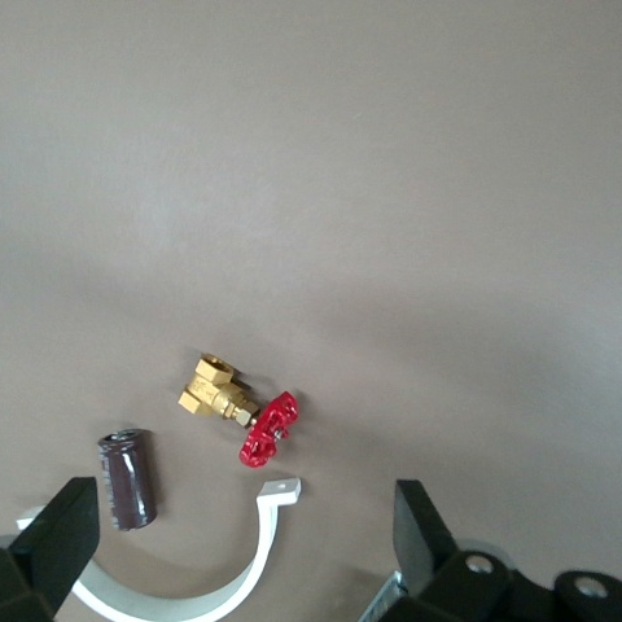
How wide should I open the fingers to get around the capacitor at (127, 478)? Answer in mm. 33
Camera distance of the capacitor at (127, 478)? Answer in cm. 33.2
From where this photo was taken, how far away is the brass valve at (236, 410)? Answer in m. 0.320
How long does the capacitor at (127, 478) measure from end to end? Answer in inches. 2.6
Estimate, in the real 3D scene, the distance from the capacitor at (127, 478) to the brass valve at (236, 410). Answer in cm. 8.8
